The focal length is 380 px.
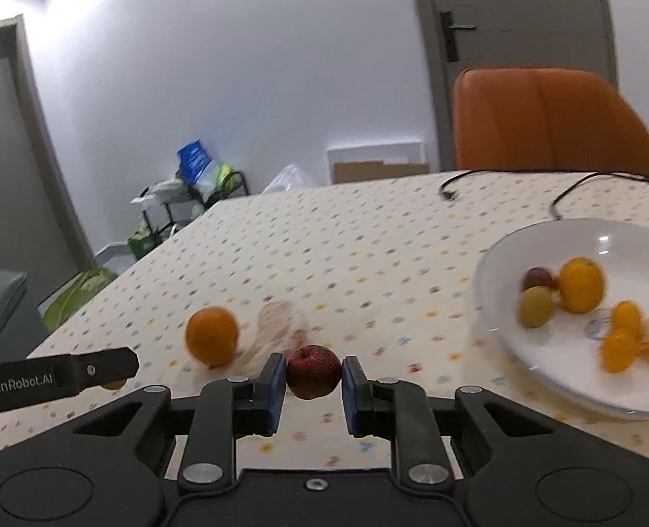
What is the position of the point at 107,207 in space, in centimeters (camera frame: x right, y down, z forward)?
(-156.3, -41.0, 245.3)

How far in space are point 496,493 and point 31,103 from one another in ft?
9.741

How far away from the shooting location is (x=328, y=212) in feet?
1.645

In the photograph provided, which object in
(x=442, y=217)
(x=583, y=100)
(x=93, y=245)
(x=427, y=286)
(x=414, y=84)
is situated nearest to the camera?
(x=427, y=286)

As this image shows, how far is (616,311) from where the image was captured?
7.69 inches

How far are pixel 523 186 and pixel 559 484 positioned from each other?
0.492 meters

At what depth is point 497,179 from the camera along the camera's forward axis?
19.55 inches

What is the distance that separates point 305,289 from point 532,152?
1.747 ft

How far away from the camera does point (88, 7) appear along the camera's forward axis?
171.6 centimetres

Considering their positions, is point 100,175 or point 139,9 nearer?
point 139,9

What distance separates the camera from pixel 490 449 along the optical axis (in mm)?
63

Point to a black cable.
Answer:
(501, 170)

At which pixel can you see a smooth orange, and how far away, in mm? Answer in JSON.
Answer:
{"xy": [212, 334], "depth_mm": 255}

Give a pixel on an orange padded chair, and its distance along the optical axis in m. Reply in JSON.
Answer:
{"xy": [548, 122], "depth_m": 0.620}

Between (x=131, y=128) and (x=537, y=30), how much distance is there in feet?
7.474

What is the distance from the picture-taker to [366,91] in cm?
163.2

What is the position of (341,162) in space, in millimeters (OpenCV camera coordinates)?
(84, -480, 1791)

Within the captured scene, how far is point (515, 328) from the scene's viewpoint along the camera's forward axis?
225 millimetres

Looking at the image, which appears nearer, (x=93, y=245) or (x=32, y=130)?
(x=32, y=130)

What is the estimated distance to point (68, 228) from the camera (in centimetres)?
234.2
